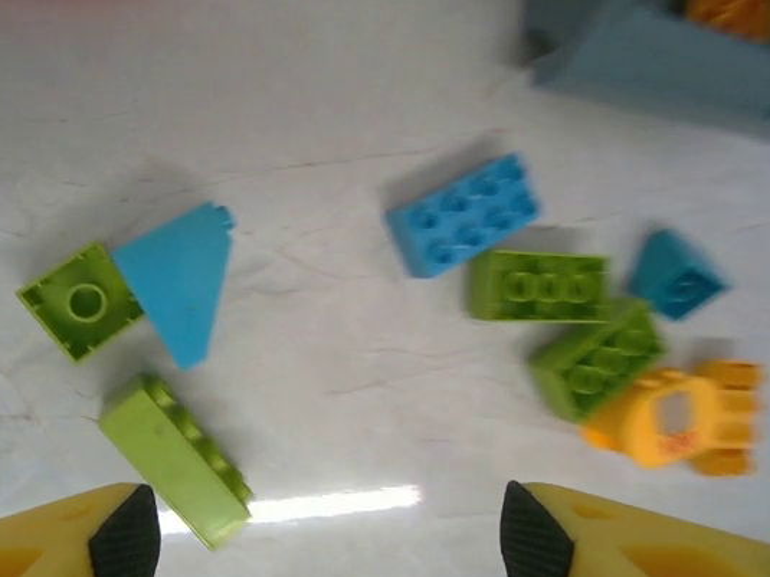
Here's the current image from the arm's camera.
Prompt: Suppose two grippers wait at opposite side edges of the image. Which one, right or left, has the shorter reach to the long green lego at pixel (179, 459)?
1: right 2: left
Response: 2

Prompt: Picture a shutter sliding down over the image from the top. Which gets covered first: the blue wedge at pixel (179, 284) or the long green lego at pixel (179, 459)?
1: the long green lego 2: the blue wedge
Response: 2

